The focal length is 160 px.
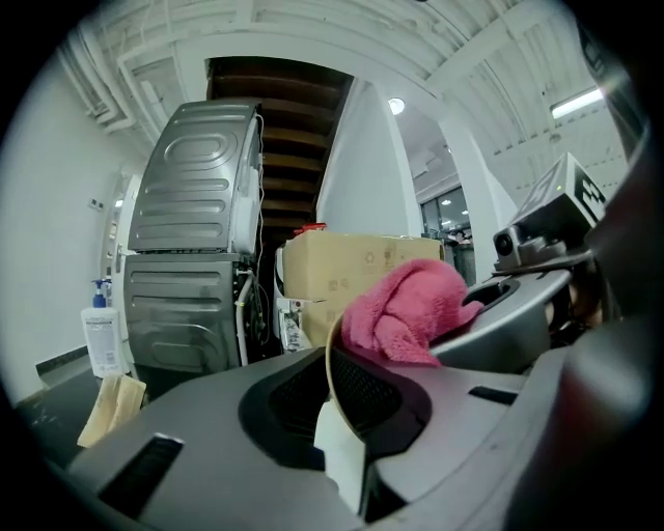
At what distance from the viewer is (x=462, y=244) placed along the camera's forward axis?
120.7 cm

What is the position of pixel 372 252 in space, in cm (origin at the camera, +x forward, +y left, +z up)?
(41.5, -10.8, 3.6)

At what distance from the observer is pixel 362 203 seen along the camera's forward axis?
1156 millimetres

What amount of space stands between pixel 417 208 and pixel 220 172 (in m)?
0.973

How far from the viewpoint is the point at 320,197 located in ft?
6.293

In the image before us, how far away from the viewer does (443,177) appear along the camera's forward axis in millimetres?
3732

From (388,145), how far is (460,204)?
478.1 cm

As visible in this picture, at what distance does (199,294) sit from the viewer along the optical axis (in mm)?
454

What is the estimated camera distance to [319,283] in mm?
363

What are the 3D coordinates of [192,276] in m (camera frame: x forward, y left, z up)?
(0.448, 0.502, -0.038)

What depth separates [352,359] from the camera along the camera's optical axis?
0.278 feet

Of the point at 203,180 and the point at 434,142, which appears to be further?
the point at 434,142

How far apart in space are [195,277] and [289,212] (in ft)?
5.471

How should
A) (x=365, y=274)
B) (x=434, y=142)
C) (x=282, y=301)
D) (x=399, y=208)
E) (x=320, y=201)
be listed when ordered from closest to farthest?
(x=282, y=301), (x=365, y=274), (x=399, y=208), (x=320, y=201), (x=434, y=142)

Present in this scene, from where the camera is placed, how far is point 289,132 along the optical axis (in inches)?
48.72

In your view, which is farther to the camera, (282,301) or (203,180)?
(203,180)

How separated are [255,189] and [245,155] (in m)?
0.179
